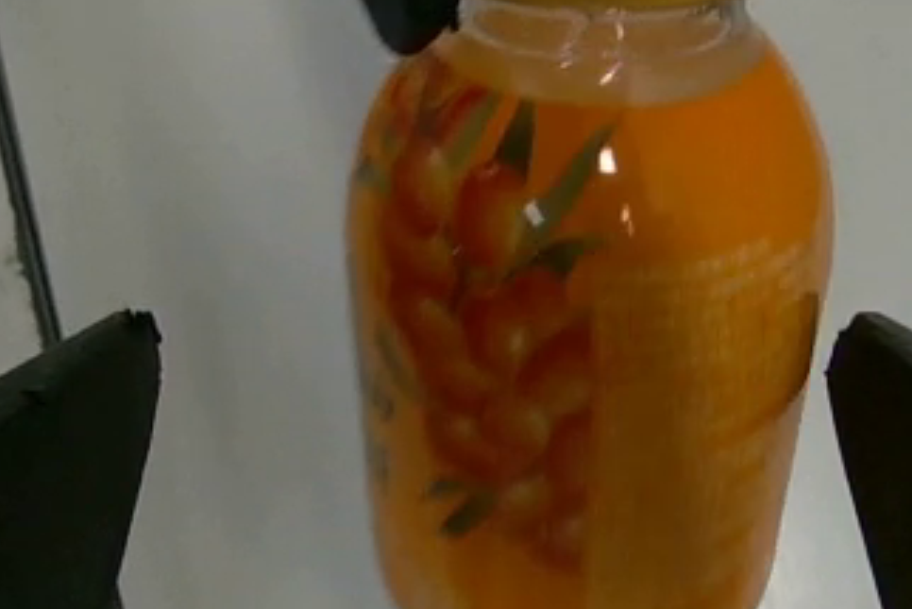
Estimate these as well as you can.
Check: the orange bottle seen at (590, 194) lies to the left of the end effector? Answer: No
